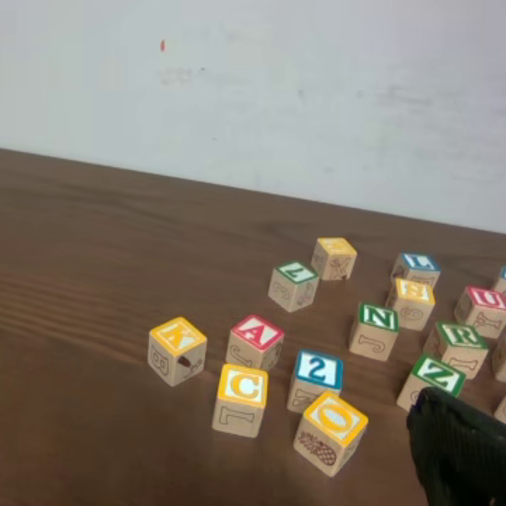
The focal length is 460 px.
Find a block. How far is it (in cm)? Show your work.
Pixel: (333, 422)
Endpoints: (309, 461), (347, 404)
Span in pixels = sqrt((347 - 309)^2 + (461 - 404)^2) = 69 px
True span: about 4.1 cm
Distance from the camera = focal length * true span / span in pixels = 460 * 4.1 / 69 = 27.3 cm
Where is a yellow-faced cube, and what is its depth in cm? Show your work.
Pixel: (333, 259)
Endpoints: (312, 258), (356, 258)
Span in pixels = 356 - 312 = 44 px
True span: about 4.1 cm
Distance from the camera = focal length * true span / span in pixels = 460 * 4.1 / 44 = 42.9 cm
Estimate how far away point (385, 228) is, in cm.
55.5
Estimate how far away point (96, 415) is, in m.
0.292
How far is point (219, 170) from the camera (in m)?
0.622
